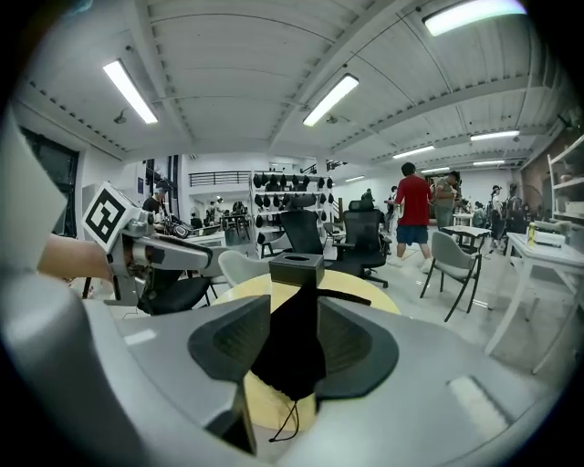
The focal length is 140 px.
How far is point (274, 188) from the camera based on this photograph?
2898mm

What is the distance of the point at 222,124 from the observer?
7.175 feet

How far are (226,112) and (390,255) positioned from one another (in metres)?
4.140

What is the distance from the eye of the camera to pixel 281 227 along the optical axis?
293.4 cm

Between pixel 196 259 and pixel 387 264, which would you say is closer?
pixel 196 259

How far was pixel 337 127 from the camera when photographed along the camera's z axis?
2.640 metres

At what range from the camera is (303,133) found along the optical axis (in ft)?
9.585

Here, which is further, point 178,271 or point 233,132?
point 233,132

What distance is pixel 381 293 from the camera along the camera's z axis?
15.80 inches

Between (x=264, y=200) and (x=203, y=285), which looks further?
(x=264, y=200)

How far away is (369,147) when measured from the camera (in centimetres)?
348.2

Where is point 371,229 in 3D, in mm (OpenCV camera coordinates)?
(1020, -3, 1694)

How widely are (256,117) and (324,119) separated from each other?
4.466 feet

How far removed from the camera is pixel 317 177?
10.378ft

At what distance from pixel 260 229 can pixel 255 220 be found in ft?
0.694

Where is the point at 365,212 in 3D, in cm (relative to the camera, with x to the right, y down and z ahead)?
(96.4, -22.8, 176.3)

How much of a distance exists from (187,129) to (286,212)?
287.6 centimetres

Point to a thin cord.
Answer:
(287,423)
